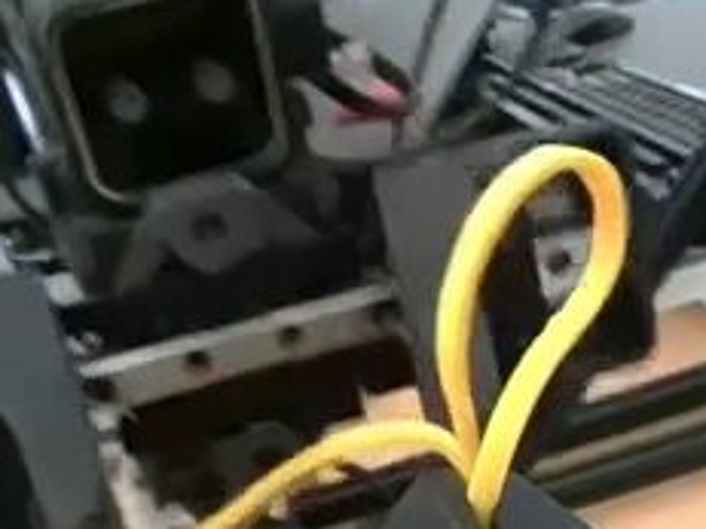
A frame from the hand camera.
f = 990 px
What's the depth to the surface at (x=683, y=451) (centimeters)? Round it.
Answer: 58 cm.
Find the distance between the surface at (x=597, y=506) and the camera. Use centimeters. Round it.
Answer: 57 cm.
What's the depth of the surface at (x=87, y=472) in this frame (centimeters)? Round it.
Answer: 14 cm.
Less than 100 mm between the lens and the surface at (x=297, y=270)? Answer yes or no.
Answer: No.
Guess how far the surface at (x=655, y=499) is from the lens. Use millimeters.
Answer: 564 mm.
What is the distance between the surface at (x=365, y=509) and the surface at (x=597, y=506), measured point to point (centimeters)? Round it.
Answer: 14 cm.
